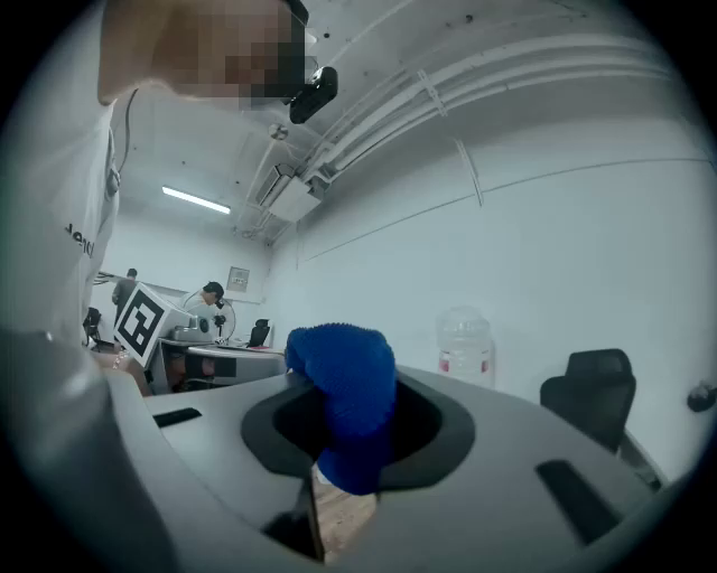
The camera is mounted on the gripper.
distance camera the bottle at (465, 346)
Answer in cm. The camera is 62.7 cm from the bottle at (465, 346).
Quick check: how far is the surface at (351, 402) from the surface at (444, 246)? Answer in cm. I get 115.1 cm.
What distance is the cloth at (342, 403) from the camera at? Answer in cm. Estimated at 6.9 cm.
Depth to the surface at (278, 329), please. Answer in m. About 2.686 m.
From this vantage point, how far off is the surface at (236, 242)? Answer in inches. That's 124.9 in.
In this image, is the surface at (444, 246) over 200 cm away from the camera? no
